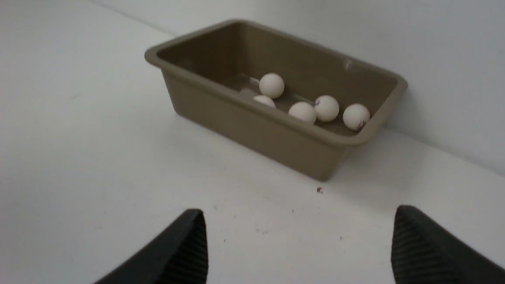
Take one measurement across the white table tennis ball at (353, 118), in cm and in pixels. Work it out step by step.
Actual size: about 3.9 cm
Edges: (346, 126), (365, 107)
Size in the image = sqrt((365 - 346)^2 + (126 - 107)^2) = 27 px
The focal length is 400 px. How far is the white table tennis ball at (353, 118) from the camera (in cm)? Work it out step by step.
Depth = focal length * actual size / size in the image = 400 * 3.9 / 27 = 57.8 cm
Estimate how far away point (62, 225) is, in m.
0.376
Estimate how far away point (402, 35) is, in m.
0.563
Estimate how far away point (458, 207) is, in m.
0.501
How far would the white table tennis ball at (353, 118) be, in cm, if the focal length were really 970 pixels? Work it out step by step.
Depth = focal length * actual size / size in the image = 970 * 3.9 / 27 = 140.1 cm
